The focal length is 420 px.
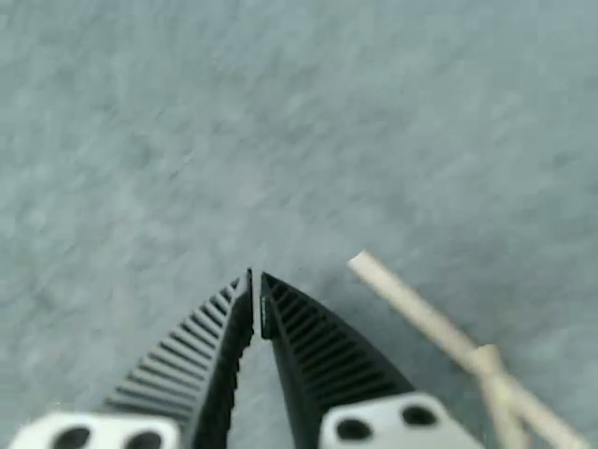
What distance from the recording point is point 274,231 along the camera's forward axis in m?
0.185

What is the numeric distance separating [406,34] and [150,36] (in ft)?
0.424

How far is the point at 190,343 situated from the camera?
94 millimetres

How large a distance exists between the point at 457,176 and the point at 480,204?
0.017 m

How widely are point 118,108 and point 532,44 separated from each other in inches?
8.34

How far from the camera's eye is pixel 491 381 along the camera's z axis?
175mm

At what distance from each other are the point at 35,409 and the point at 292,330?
0.414 ft

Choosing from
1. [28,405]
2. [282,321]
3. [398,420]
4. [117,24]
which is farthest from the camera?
[117,24]

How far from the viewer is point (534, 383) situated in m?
0.176

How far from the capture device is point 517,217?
0.195m

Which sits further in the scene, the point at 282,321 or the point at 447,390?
the point at 447,390

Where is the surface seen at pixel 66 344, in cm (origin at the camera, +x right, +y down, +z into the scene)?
(-9.2, 4.7, 16.9)

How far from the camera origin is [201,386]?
82mm

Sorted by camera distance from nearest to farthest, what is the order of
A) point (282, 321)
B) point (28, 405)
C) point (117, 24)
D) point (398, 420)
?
point (398, 420), point (282, 321), point (28, 405), point (117, 24)

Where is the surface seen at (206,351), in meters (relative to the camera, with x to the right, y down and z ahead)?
(-0.020, 0.027, 0.092)

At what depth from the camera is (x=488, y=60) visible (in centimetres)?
21.7

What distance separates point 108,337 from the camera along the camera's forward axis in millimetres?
171

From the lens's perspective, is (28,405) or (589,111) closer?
(28,405)

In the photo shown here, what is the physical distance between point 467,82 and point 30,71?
21.2 cm

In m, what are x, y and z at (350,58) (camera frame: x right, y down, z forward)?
(0.026, -0.083, 0.211)

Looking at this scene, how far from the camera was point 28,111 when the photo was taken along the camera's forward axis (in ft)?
0.638

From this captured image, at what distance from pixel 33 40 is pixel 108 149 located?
7.2 cm

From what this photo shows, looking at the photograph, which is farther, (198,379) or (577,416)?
(577,416)
